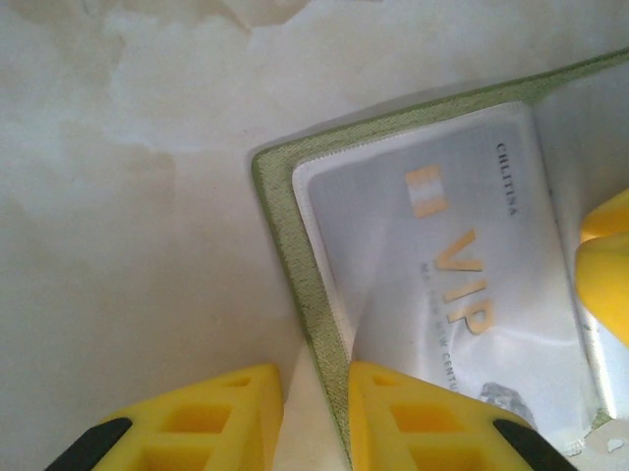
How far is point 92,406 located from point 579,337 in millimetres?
130

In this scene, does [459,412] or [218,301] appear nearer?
[459,412]

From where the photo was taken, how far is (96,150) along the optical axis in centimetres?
8.0

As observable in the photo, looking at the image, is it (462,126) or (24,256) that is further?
(462,126)

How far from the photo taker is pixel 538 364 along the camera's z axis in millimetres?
110

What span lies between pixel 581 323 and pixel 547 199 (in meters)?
0.04

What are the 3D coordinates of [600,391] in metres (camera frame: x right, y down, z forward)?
(0.090, 0.047, 0.118)

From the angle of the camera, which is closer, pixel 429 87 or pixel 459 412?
pixel 459 412

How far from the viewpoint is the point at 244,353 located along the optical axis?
0.297ft

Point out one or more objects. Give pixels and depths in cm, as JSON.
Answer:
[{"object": "pocketed card", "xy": [463, 285], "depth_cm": 10.3}]

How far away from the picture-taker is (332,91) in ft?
0.30

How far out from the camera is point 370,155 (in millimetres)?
95

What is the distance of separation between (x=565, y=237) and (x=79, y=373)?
129mm

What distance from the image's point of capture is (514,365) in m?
0.11

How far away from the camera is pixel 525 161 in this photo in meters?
0.11

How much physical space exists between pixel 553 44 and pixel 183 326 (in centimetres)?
12.4

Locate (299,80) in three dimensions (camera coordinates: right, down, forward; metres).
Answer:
(-0.002, -0.037, 0.090)

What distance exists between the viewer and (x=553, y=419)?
11.5cm
